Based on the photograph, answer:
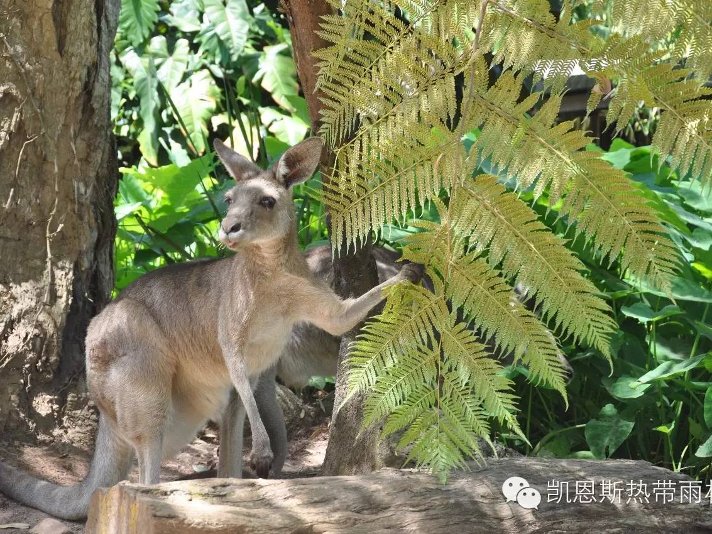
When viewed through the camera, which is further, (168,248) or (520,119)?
(168,248)

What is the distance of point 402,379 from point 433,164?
2.07 feet

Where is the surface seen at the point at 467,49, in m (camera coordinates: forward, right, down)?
(2.44, 0.31, -0.61)

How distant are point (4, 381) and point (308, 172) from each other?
1.98m

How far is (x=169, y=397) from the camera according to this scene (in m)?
4.20

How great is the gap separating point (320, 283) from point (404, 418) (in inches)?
58.4

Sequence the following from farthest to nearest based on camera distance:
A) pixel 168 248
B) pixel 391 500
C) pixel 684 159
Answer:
pixel 168 248, pixel 391 500, pixel 684 159

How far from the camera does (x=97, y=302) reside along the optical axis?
478 centimetres

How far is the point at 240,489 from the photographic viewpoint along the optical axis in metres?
2.91

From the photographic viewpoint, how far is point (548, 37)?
2.30 m

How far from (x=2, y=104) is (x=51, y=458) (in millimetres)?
1825

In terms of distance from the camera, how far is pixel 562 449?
4.62 metres

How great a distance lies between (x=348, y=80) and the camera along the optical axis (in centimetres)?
261

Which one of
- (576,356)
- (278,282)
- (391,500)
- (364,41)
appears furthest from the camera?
(576,356)

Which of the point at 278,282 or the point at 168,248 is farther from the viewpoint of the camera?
the point at 168,248

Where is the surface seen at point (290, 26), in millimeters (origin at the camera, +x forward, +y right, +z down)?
(3605, -274, -997)

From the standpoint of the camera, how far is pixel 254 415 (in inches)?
152

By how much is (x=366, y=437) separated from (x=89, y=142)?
2.20 m

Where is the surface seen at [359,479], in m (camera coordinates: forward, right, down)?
(3.13, 0.01, 0.76)

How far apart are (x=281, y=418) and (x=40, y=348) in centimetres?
132

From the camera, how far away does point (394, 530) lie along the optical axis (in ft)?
9.54

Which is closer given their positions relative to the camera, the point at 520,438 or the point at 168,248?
the point at 520,438

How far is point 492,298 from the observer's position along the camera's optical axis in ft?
8.05
